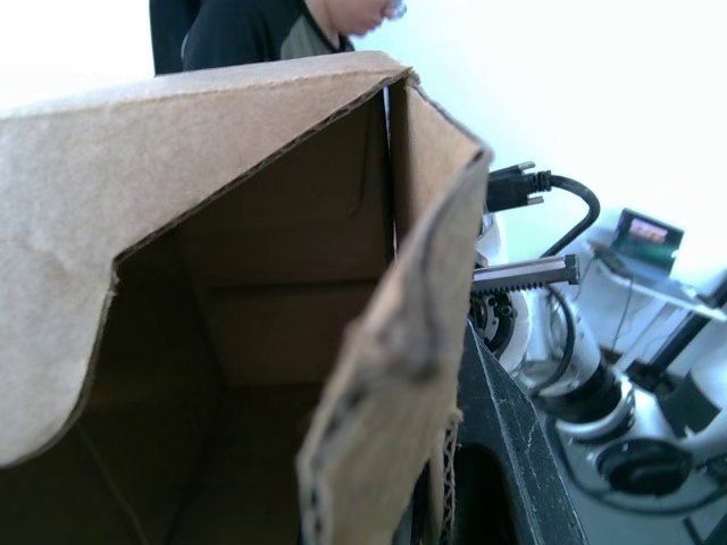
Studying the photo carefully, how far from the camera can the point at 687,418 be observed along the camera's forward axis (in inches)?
13.57

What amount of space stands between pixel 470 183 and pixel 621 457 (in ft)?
1.236

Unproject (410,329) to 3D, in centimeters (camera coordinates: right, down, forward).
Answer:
(0.6, 0.8, 5.8)

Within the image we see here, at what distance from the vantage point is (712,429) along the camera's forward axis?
33.0cm

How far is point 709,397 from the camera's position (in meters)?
0.340

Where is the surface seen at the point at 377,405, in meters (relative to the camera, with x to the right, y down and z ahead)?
(0.002, 0.017, 0.057)

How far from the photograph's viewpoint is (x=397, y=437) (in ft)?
0.199

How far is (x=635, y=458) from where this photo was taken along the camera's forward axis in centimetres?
34.7

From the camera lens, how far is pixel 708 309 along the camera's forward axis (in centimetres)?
119.6

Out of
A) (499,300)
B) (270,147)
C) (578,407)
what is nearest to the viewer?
(270,147)

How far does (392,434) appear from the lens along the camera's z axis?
0.197ft

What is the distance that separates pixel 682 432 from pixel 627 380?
0.058m

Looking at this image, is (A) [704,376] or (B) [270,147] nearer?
(B) [270,147]

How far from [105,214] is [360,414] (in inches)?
1.61

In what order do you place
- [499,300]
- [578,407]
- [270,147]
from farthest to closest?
[578,407] > [499,300] > [270,147]

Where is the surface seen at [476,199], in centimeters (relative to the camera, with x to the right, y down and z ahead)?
(1.8, -1.1, 6.9)

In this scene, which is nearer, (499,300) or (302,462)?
(302,462)

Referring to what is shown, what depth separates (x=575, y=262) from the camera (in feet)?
0.628

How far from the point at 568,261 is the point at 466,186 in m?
0.140

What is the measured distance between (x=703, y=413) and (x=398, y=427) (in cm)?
38.8

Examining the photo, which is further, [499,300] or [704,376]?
[704,376]

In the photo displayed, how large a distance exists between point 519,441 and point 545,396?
0.930 feet

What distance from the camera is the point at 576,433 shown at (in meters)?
0.341
